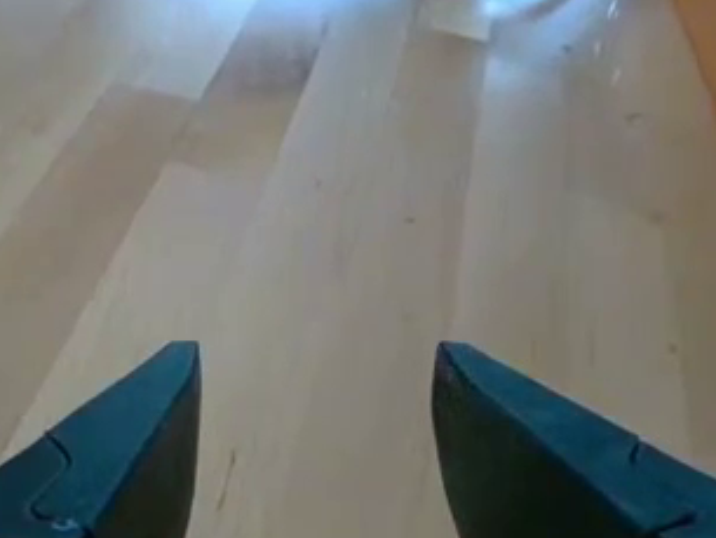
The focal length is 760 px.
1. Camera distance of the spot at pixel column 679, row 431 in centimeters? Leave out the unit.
30.6
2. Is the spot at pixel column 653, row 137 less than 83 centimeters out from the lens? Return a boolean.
true
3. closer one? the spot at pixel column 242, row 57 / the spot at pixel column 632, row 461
spot at pixel column 632, row 461
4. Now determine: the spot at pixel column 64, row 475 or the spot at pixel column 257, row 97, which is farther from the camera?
spot at pixel column 257, row 97
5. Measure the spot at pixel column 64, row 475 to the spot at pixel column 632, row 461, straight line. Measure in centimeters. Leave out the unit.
5.2
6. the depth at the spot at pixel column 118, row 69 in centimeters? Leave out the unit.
38.5
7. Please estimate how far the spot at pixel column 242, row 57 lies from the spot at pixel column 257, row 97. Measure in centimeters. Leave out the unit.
3.6
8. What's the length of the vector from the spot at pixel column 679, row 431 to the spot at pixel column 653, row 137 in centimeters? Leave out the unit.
18.4
